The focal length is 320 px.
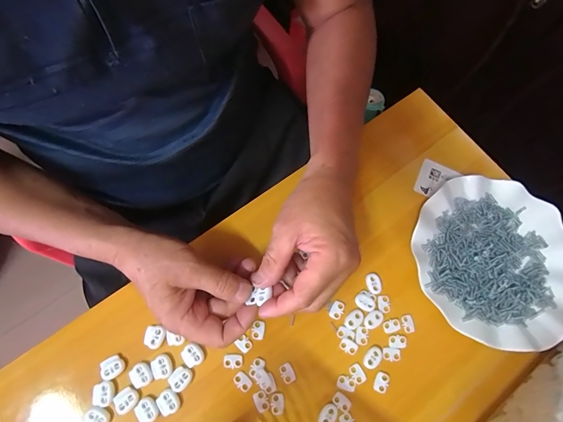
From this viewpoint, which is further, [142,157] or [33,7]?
[142,157]

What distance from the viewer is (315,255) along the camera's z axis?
258mm

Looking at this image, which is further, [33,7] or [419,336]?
[419,336]

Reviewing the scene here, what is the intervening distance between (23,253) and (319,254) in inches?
44.32

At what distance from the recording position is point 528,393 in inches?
12.00

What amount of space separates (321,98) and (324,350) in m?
0.264

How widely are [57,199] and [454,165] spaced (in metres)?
0.448

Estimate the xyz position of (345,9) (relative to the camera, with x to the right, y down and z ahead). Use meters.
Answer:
(0.069, -0.216, 0.344)

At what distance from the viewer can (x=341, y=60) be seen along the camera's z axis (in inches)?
12.97

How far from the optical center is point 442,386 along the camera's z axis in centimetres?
32.7

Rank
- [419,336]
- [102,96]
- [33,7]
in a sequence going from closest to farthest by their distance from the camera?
[33,7]
[102,96]
[419,336]

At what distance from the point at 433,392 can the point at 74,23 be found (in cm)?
43.2

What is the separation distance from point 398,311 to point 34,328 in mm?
980

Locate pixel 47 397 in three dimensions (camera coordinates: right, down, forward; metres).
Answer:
(-0.221, 0.176, 0.303)

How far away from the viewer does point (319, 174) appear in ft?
0.945

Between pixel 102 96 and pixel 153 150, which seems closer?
pixel 102 96

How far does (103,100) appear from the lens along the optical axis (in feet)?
0.872

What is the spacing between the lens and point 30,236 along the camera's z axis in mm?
298

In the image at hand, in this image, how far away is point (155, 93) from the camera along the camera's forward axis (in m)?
0.299

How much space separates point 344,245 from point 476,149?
27.3 centimetres

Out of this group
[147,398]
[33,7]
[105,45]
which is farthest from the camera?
[147,398]

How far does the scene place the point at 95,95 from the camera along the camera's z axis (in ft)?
0.845

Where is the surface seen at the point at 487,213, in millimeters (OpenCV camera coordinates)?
(239, 2, 371)
